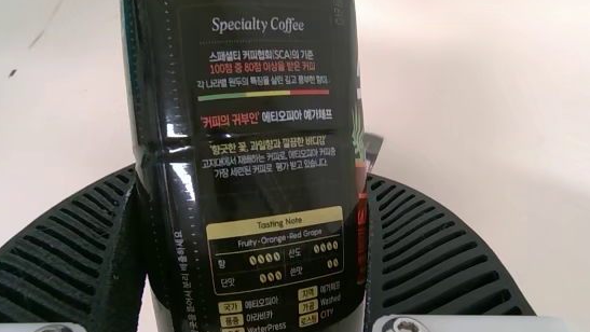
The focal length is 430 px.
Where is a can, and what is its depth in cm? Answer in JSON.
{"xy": [241, 43], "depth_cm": 8.9}
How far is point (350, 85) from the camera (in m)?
0.101
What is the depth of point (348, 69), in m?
0.101
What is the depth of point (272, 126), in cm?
9.1
